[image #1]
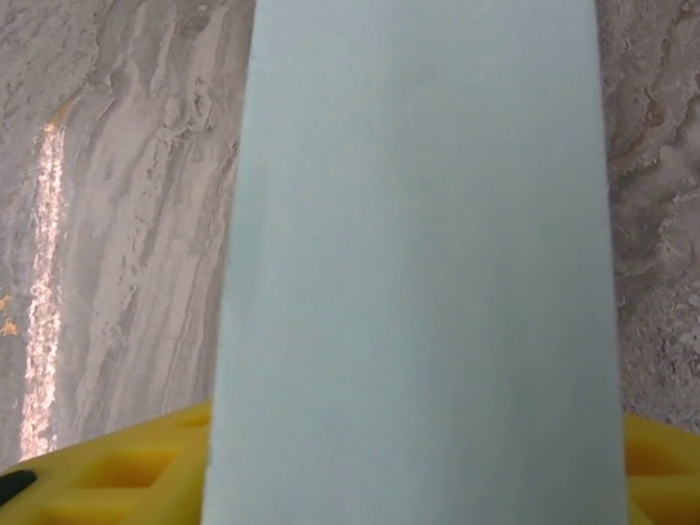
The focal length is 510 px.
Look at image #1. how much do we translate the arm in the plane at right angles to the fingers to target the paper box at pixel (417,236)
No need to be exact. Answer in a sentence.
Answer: Move 0.00 m right and 0.05 m up to align with the paper box at pixel (417,236).
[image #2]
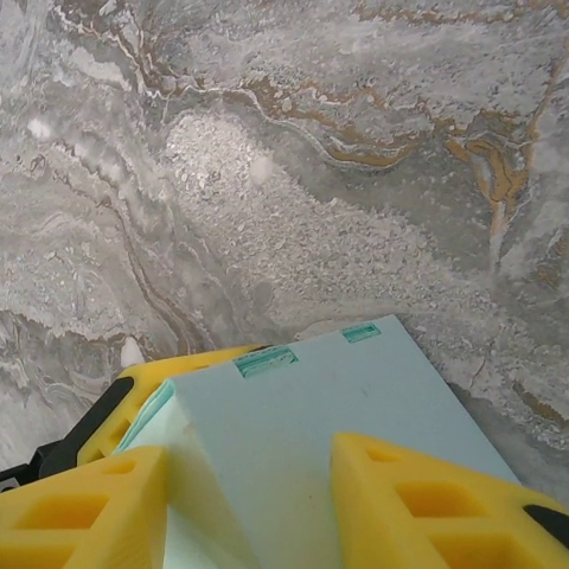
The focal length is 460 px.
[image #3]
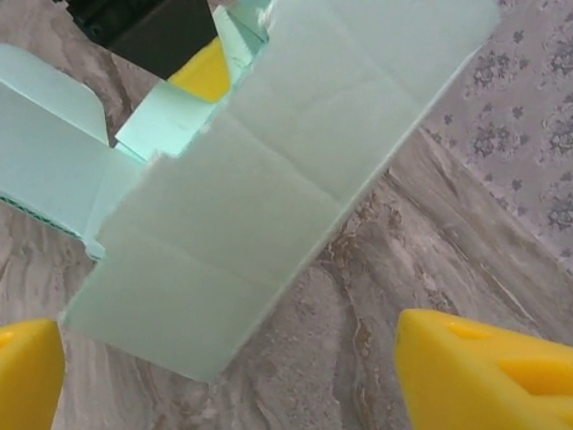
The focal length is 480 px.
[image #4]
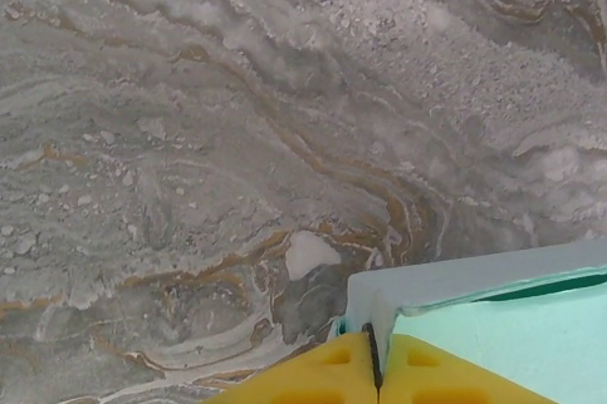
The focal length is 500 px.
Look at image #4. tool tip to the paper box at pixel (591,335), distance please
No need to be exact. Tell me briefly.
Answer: 0.07 m away.
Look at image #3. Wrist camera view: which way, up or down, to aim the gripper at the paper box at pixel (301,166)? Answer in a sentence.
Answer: The answer is up.
